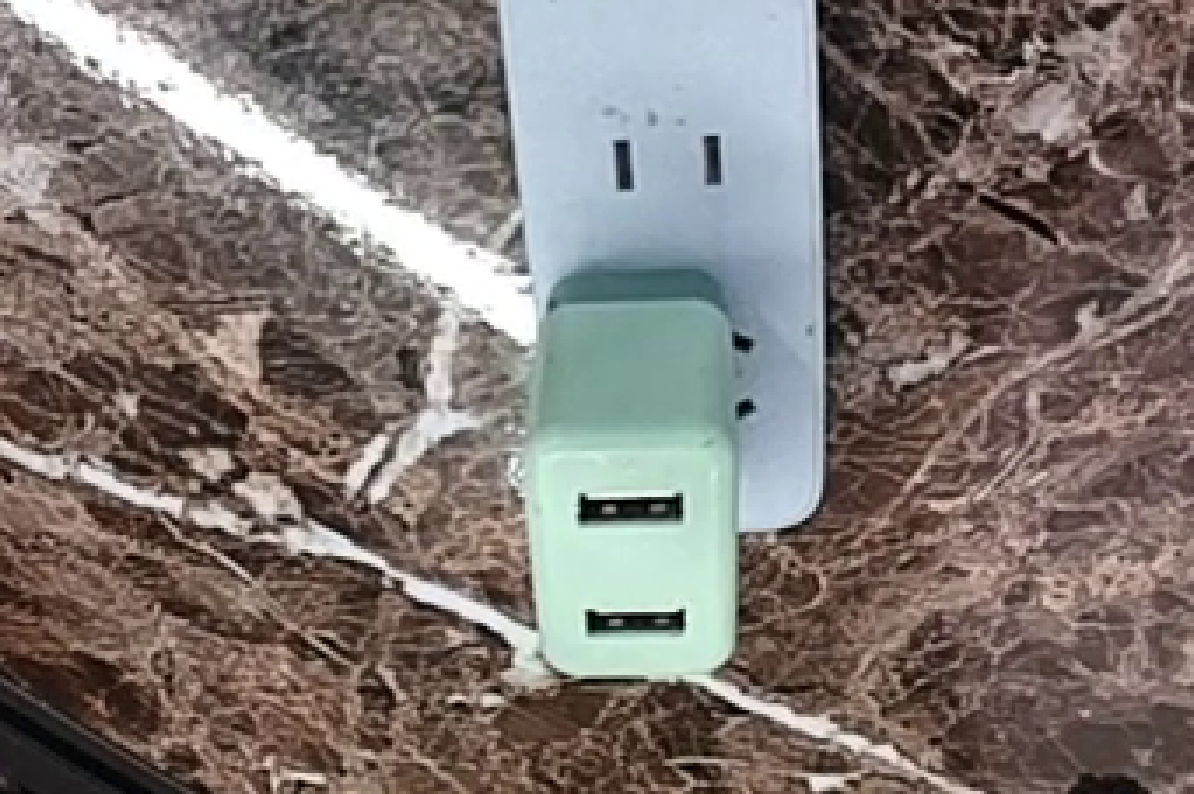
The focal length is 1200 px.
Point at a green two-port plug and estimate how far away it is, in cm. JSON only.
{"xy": [632, 407], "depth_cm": 14.0}
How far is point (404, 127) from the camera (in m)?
0.201
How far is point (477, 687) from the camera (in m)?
0.248
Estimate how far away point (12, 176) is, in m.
0.213
